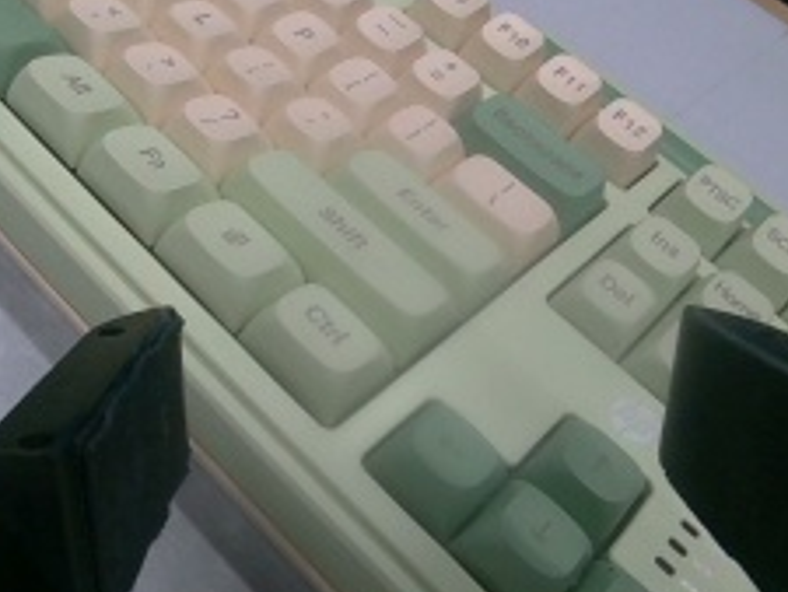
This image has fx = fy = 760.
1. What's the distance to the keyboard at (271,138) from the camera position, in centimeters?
15.9 centimeters
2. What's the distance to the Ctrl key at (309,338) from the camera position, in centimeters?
12.8 centimeters
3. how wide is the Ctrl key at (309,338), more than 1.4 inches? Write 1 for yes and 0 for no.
0
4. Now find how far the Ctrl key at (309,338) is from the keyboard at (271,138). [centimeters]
5.3 centimeters
